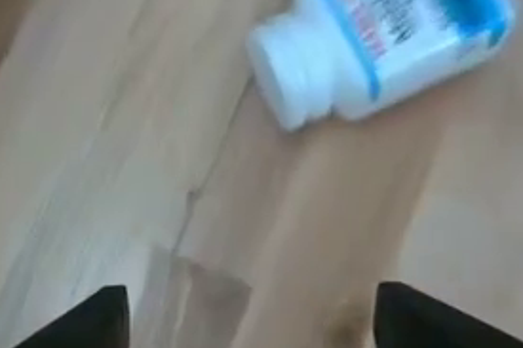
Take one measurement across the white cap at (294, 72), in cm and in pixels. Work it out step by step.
Actual size ≈ 3.9 cm
Endpoints: (270, 19), (316, 119)
Size in the image = √((316 − 270)² + (119 − 19)²) = 110 px
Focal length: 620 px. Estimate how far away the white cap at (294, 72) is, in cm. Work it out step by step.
Depth = focal length × actual size / size in the image = 620 × 3.9 / 110 = 22.0 cm
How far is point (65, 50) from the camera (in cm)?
25.8
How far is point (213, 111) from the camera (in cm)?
24.6
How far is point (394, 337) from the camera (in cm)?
9.7
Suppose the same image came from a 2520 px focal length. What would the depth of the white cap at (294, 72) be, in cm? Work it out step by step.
Depth = focal length × actual size / size in the image = 2520 × 3.9 / 110 = 89.3 cm
